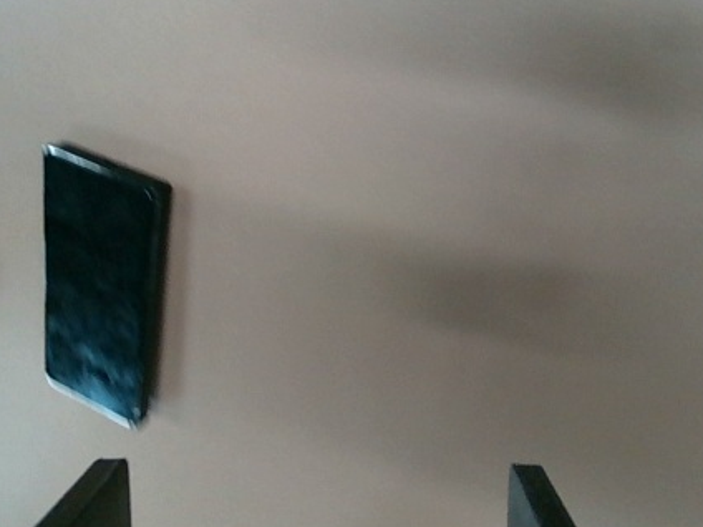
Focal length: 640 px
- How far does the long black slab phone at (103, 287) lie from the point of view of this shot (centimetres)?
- It's roughly 34.7 centimetres from the lens.
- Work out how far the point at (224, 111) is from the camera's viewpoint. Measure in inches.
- The point at (224, 111) sits about 11.2 inches away.
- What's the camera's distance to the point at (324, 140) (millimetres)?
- The point at (324, 140) sits about 273 millimetres away.
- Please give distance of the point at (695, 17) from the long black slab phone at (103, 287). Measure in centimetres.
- About 29.9 centimetres.
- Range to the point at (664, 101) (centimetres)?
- The point at (664, 101) sits about 21.7 centimetres away.
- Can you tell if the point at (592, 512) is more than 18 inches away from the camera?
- nope
